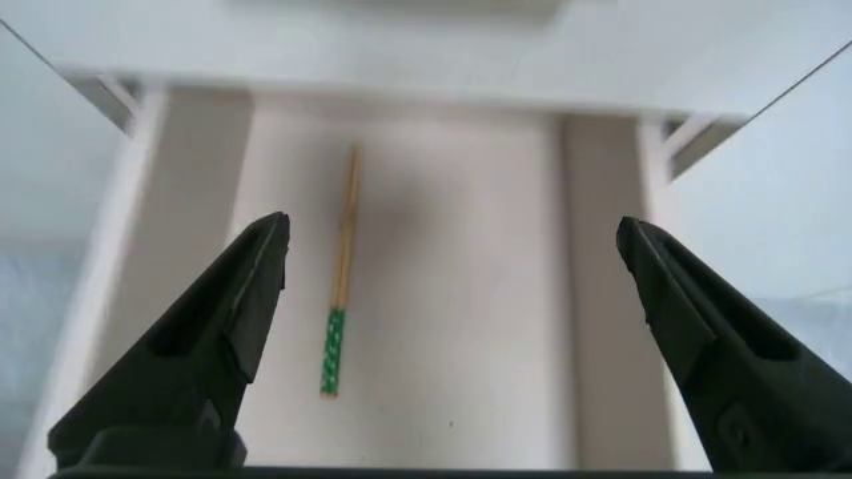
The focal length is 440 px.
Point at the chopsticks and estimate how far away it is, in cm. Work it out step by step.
Location: (338, 296)
Edge pixels: (328, 396), (356, 146)
Span in the image = √((356 − 328)² + (396 − 146)²) = 252 px
True span ≈ 23.4 cm
Distance = focal length × true span / span in the image = 440 × 23.4 / 252 = 40.9 cm
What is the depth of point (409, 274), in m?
0.396
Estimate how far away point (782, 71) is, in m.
0.242
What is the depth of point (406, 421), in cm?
35.9
